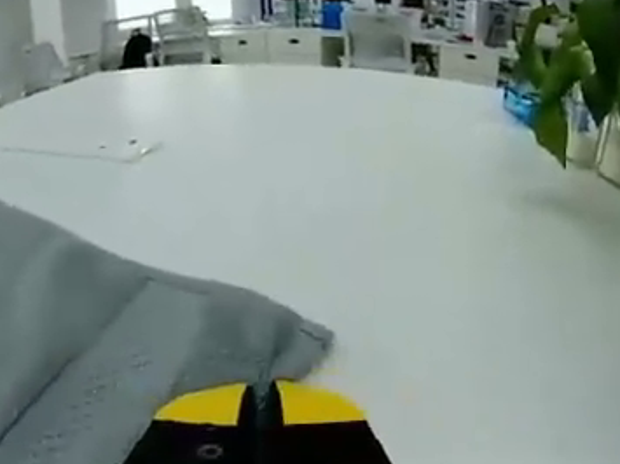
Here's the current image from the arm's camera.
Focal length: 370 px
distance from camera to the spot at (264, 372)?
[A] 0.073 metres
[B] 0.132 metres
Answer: [B]
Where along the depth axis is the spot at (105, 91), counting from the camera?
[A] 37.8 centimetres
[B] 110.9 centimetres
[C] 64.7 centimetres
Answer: [C]
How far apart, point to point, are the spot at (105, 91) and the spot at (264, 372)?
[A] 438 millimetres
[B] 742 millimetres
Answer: [B]
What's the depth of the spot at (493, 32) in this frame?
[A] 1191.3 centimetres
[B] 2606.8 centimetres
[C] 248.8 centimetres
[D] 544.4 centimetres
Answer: [C]
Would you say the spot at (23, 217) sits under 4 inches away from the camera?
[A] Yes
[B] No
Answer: [B]
